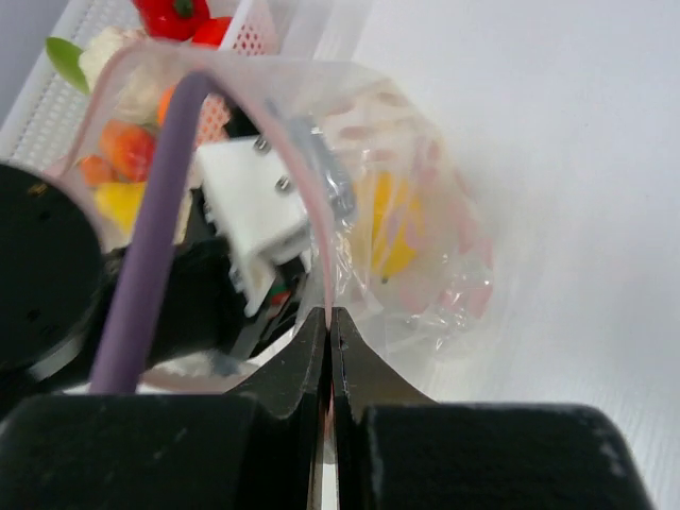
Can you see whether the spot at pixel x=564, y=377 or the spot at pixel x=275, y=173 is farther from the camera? spot at pixel x=564, y=377
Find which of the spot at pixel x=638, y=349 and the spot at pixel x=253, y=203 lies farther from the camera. spot at pixel x=638, y=349
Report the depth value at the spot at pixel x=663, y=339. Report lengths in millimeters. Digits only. 285
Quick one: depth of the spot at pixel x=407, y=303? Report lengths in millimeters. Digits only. 347
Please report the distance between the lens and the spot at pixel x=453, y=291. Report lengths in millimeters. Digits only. 342
